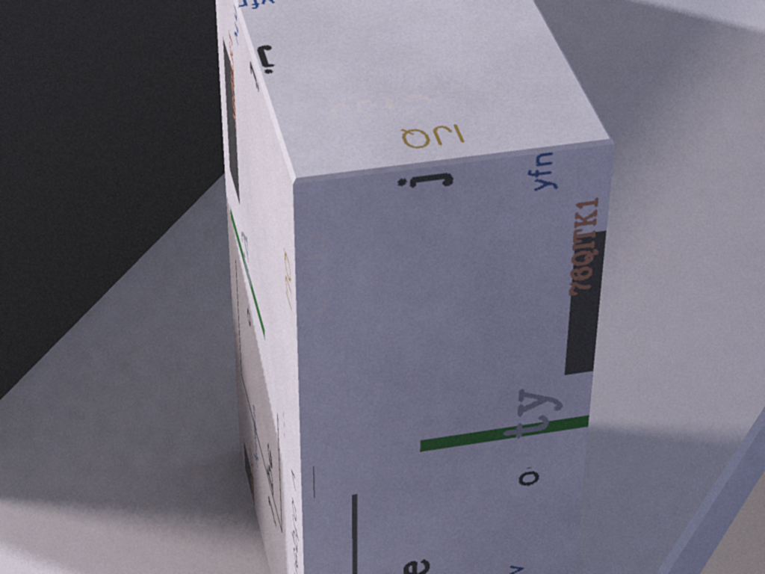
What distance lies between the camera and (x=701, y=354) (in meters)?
0.582

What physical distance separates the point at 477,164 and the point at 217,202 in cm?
26.6

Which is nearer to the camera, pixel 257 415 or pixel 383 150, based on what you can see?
pixel 383 150

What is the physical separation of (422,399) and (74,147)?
0.182 m

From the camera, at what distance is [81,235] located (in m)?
0.578

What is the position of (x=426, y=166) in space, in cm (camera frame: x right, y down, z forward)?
(0.8, -2.3, 38.1)

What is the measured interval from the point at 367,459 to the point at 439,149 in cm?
7.6

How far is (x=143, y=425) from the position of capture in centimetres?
55.7

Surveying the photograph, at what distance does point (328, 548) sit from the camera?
17.29 inches

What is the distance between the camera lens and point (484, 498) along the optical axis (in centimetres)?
44.0

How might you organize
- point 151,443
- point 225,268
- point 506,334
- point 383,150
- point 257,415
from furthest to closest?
point 225,268 > point 151,443 > point 257,415 > point 506,334 > point 383,150

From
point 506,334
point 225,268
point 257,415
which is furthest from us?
point 225,268

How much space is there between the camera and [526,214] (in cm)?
39.4

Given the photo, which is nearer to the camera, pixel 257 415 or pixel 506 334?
pixel 506 334

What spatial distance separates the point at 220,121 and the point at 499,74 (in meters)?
0.244

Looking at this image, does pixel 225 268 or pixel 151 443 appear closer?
pixel 151 443

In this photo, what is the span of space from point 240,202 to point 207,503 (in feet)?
0.334

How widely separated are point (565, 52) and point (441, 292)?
326 millimetres

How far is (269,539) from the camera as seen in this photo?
0.505m

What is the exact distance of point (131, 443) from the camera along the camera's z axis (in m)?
0.551

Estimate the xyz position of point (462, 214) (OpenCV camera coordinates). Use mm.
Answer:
(16, -14, 390)

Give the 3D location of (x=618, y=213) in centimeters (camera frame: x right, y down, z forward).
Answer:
(7.5, -2.3, 63.6)

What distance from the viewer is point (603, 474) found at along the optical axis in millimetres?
542
